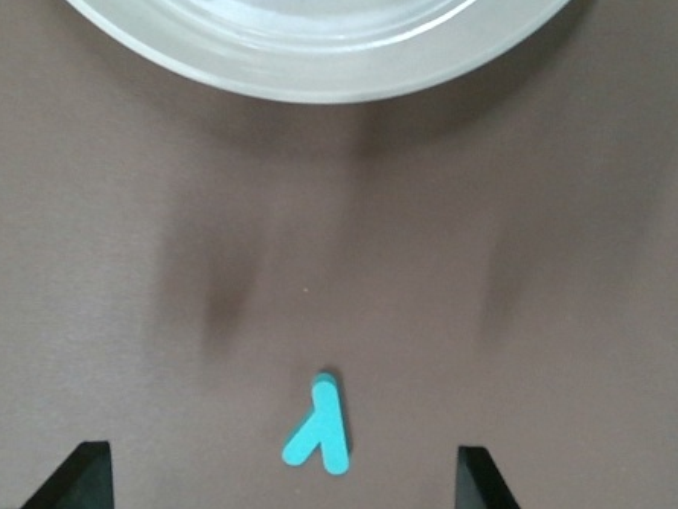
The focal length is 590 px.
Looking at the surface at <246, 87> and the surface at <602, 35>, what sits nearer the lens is the surface at <246, 87>.
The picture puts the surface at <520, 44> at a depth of 19cm.
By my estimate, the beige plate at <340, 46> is 18cm from the camera.
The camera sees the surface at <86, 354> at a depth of 20cm.
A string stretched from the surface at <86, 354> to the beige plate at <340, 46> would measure 13cm.
